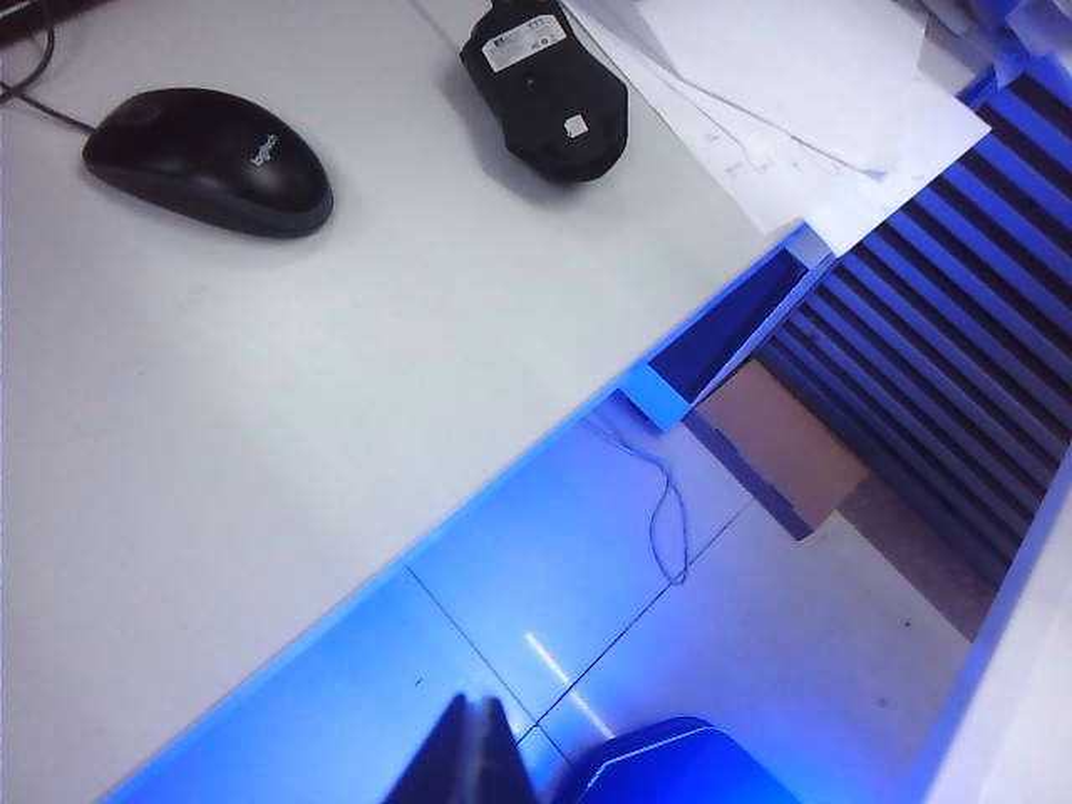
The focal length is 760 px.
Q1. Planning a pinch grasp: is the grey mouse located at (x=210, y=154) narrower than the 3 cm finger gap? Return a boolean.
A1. false

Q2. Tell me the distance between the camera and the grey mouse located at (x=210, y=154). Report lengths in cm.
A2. 34 cm

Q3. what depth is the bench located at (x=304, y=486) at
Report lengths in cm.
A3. 31 cm

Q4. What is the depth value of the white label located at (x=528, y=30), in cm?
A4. 41 cm

